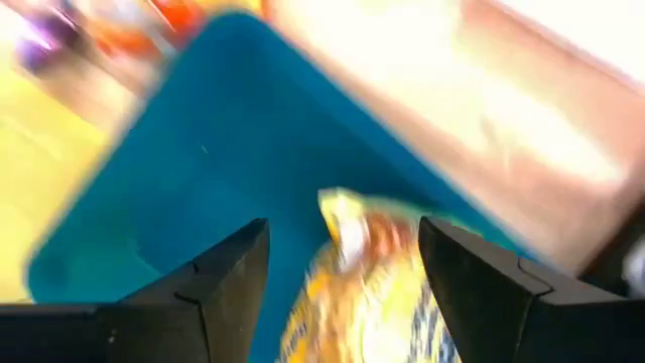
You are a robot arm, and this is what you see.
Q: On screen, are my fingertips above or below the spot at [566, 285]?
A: above
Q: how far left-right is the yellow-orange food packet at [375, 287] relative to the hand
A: right 17 millimetres
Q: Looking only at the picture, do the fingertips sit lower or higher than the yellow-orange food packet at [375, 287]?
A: higher
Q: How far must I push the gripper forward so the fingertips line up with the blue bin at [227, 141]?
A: 117 millimetres
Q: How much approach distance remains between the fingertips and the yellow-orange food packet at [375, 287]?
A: 39 millimetres
